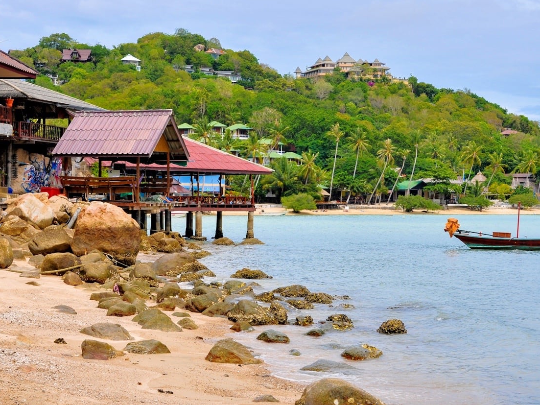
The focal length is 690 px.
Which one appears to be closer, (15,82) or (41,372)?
(41,372)

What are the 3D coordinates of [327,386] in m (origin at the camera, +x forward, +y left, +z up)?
(7.96, -0.66, -2.12)

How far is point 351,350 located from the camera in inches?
461

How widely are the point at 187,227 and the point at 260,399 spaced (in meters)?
31.9

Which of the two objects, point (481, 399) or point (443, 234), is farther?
point (443, 234)

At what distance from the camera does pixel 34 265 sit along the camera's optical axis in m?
17.0

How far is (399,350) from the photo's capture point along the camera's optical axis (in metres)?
12.6

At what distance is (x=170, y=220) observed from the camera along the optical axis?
32.7 meters

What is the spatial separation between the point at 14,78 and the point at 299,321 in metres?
21.0

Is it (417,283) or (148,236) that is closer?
(417,283)

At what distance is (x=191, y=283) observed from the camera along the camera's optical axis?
1979cm

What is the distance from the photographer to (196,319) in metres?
14.0

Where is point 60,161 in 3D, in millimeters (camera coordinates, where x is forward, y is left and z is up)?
(34334, 10488, 2059)

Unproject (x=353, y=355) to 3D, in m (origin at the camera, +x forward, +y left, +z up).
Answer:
(11.59, -1.40, -2.58)

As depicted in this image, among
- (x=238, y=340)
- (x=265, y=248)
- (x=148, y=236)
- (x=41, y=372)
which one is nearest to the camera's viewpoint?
(x=41, y=372)

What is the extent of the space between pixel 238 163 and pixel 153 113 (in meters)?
9.23

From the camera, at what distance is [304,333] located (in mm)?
13577

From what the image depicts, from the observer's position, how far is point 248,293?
18.1m

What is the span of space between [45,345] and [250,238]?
29504 mm

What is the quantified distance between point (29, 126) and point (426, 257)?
20.0 meters

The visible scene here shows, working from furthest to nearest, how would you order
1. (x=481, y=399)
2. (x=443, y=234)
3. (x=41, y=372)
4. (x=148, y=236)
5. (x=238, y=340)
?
(x=443, y=234)
(x=148, y=236)
(x=238, y=340)
(x=481, y=399)
(x=41, y=372)

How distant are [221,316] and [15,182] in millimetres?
19580

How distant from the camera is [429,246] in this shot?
4253 centimetres
